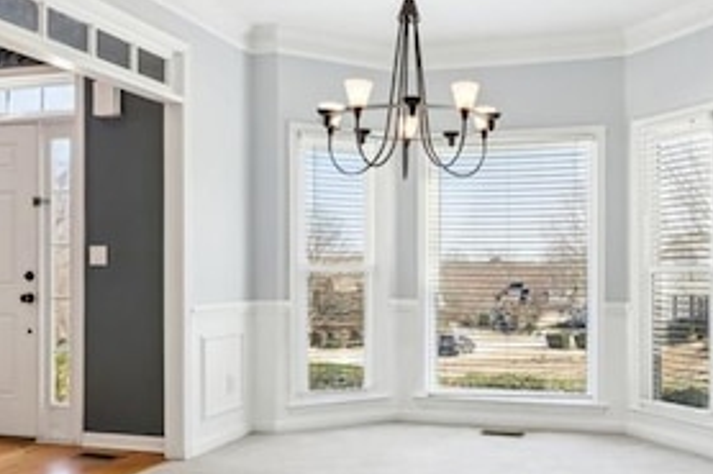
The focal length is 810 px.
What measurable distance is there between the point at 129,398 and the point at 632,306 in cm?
338

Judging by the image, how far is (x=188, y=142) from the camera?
5.11 metres

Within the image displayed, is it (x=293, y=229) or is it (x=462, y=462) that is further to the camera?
(x=293, y=229)

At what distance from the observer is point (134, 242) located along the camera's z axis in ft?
17.7

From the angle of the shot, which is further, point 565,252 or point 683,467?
point 565,252

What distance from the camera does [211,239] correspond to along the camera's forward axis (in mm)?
5333

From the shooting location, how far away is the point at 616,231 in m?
5.46

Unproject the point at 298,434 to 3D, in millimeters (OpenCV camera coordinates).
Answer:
(-379, 1368, 5589)

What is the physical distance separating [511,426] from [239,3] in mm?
3370

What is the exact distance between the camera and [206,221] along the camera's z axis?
5.29m

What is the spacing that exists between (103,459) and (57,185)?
1890mm

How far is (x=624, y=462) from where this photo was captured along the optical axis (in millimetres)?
4575

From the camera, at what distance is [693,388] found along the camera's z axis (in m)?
4.91

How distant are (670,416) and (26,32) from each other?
4.21 metres

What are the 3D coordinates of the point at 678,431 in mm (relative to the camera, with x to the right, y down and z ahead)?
(2078, 1257, 4956)

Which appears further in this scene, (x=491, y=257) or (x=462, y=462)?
(x=491, y=257)

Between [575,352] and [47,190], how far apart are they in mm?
3793

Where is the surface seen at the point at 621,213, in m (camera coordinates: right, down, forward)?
(1.85, -0.16, 5.45)

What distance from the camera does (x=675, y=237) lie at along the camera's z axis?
5123 millimetres

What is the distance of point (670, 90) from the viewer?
16.8ft

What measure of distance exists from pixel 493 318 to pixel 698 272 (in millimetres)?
1511
